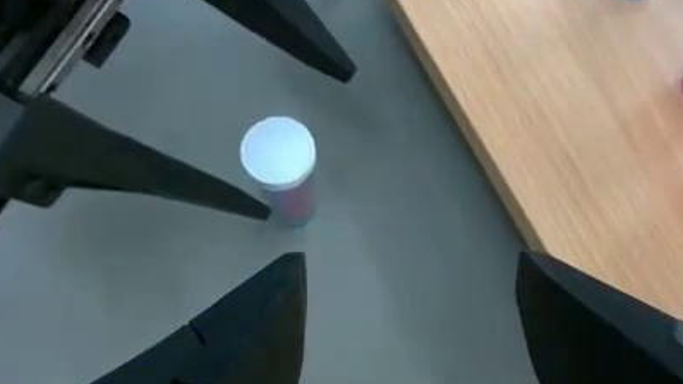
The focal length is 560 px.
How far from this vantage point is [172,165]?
0.175 metres

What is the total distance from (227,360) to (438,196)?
20.1 cm

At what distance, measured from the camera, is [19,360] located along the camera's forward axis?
0.234 meters

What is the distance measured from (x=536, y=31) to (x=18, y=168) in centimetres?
19.7

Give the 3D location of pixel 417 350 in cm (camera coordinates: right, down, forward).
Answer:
(3.2, 6.6, 23.3)

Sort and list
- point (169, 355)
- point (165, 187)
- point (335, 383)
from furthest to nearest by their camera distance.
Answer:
point (335, 383), point (165, 187), point (169, 355)

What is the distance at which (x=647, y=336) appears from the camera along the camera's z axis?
0.231 feet

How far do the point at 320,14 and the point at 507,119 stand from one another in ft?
0.406

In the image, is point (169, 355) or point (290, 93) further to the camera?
point (290, 93)

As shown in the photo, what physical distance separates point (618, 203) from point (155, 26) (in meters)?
0.233

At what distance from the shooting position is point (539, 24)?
0.767ft

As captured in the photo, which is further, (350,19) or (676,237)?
(350,19)

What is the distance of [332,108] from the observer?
0.273 meters

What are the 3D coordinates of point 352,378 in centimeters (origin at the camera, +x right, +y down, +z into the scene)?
(0.5, 7.6, 22.9)

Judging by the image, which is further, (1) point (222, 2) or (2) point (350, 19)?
(2) point (350, 19)

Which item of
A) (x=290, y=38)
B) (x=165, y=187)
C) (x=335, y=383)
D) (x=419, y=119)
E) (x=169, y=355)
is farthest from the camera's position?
(x=419, y=119)

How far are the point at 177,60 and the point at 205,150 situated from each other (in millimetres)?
51

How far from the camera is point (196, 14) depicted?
291 mm

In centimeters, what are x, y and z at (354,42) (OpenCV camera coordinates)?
(0.7, -7.7, 28.6)

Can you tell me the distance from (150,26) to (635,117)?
0.233 metres

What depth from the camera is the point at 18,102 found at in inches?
6.10

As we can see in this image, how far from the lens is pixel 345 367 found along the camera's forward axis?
0.231 metres

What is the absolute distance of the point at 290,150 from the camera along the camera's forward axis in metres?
0.201
